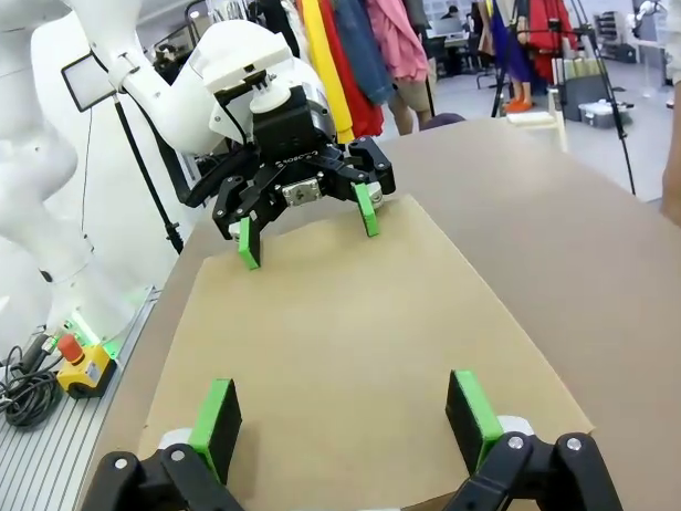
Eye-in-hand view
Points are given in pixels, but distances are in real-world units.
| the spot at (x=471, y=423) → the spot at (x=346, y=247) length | 18.1 cm |
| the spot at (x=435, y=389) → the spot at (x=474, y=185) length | 40.4 cm |
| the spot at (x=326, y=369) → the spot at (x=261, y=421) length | 3.7 cm |
